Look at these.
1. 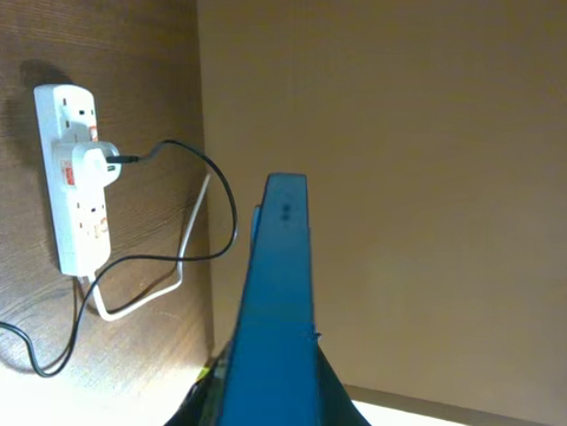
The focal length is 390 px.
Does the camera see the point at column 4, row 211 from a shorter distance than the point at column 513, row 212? Yes
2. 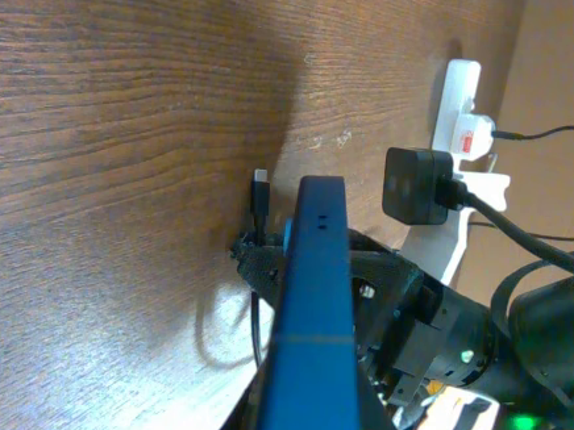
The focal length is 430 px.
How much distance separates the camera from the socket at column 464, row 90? 46.7 centimetres
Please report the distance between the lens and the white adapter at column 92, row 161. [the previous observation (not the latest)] 38.0 centimetres
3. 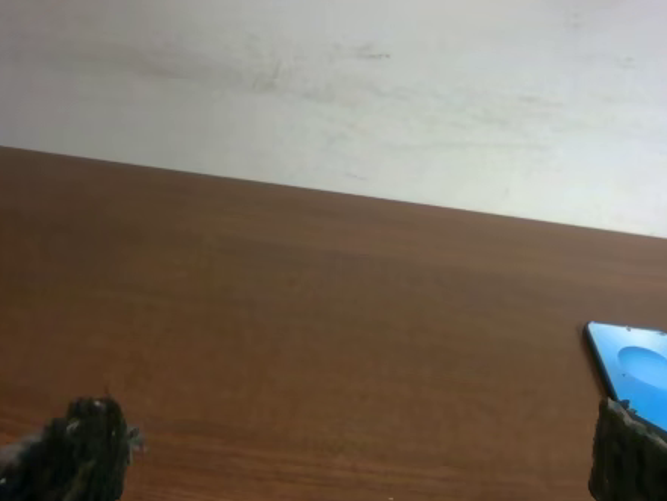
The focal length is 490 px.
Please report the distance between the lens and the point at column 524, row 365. 36.7 centimetres
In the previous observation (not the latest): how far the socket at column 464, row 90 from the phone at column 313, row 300 45.4 centimetres
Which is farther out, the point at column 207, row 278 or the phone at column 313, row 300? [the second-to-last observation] The point at column 207, row 278
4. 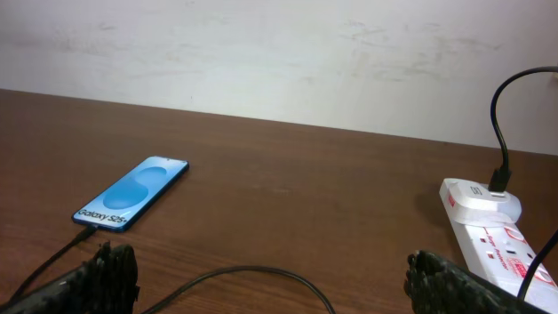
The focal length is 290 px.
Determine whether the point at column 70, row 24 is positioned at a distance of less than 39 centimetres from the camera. No
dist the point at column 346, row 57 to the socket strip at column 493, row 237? 38.1 centimetres
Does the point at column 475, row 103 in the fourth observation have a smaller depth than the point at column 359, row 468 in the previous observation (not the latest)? No
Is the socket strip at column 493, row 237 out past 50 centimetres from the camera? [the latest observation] No
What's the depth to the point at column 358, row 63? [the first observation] 67.3 centimetres
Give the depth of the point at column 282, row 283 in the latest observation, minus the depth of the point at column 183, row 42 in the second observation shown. 9.8 centimetres
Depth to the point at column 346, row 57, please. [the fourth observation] 55.1 centimetres
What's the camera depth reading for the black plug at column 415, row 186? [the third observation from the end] 23.1 centimetres
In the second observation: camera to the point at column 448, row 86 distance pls 47.5 centimetres
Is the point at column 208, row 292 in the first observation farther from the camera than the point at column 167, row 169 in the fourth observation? Yes
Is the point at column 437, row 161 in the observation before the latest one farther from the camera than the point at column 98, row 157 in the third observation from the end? Yes
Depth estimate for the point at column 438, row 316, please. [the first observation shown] 76.8 centimetres
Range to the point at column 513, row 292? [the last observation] 25.5 centimetres
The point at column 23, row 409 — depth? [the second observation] 17.1 centimetres
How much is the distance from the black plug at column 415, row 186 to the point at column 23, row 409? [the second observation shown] 20.4 centimetres
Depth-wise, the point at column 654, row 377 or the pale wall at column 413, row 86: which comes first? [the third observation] The point at column 654, row 377
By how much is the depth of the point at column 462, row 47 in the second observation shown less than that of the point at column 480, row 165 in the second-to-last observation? 9.0 centimetres
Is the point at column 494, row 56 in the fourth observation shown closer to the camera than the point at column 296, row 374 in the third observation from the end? No
